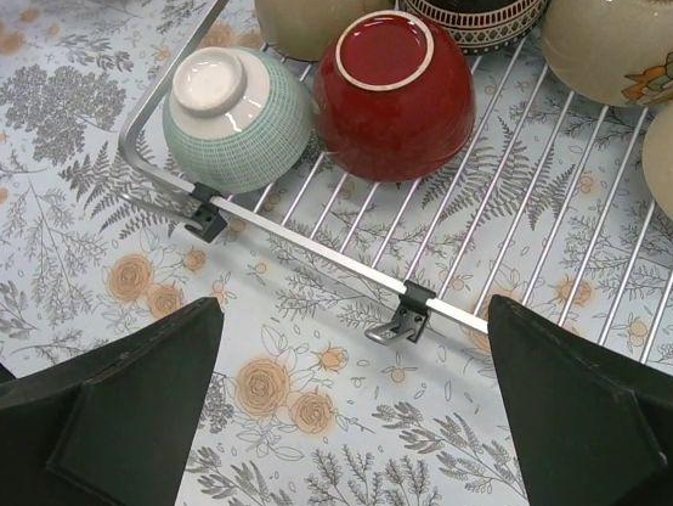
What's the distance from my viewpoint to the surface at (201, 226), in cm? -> Around 32.3 cm
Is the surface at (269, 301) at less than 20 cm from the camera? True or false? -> False
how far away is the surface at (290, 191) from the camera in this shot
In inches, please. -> Around 15.2 in
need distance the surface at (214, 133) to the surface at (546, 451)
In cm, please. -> Around 27.2 cm
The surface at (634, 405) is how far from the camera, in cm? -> Around 6.8 cm
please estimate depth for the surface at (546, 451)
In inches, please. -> Around 4.0 in
